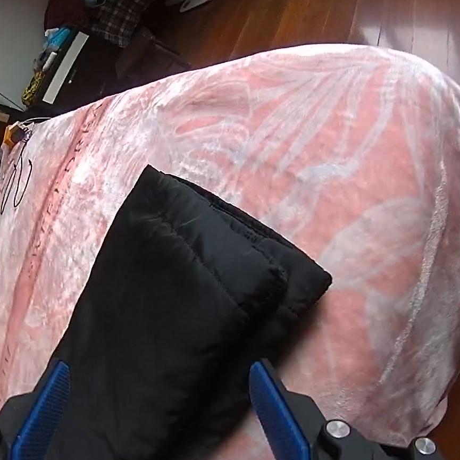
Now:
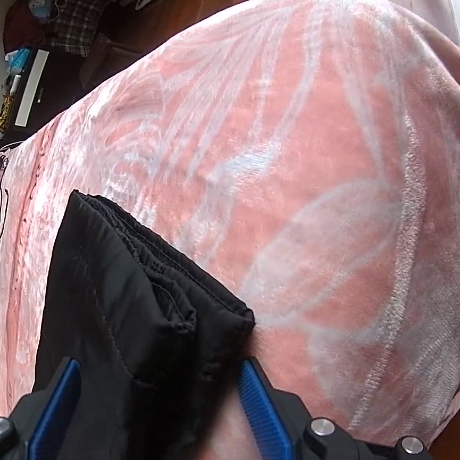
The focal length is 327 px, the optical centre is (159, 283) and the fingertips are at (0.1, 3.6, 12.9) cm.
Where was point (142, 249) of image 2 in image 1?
[232, 220]
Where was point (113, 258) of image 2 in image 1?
[209, 224]
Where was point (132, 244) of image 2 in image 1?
[223, 215]
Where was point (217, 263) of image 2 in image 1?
[302, 238]
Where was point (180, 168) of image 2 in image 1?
[269, 164]
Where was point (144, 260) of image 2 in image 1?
[236, 229]
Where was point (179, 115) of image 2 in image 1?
[269, 122]
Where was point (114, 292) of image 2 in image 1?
[215, 246]
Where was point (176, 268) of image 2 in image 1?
[269, 236]
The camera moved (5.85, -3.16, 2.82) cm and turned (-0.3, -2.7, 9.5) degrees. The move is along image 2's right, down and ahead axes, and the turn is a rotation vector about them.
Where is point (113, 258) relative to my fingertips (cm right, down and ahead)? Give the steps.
In image 1: (209, 224)
Lens distortion: small
Without the rotation = (209, 224) rotated by (0.3, 2.7, -9.5) degrees = (214, 213)
Parallax in x = 214 - 113 = 101 px
Pixels from centre = 214 - 159 = 55 px
Depth = (focal length * move right - pixels from centre * move ahead) / parallax = (327 * 5.85 - 55 * 2.82) / 101 = (1912.95 - 155.1) / 101 = 1757.85 / 101 = 17.4 cm
Right of the camera = (x - centre x) * depth / focal length = (113 - 159) * 17.4 / 327 = -2.4 cm
Down from the camera = (y - centre y) * depth / focal length = (258 - 283) * 17.4 / 327 = -1.3 cm
From the fingertips = (right, down, depth) - fingertips = (-2.4, -1.3, 17.4) - (0.1, 3.6, 12.9) = (-2.5, -4.9, 4.5) cm
Would closing now pinch that exact spot? no
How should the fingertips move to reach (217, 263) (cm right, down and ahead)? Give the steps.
In image 1: (302, 238)
Lens distortion: too large to triangulate
Depth: about 14.0 cm
Right of the camera = (x - centre x) * depth / focal length = (217 - 159) * 14.0 / 327 = 2.5 cm
Down from the camera = (y - centre y) * depth / focal length = (263 - 283) * 14.0 / 327 = -0.9 cm
From the fingertips = (right, down, depth) - fingertips = (2.5, -0.9, 14.0) - (0.1, 3.6, 12.9) = (2.4, -4.5, 1.1) cm
Would closing now pinch that exact spot? no
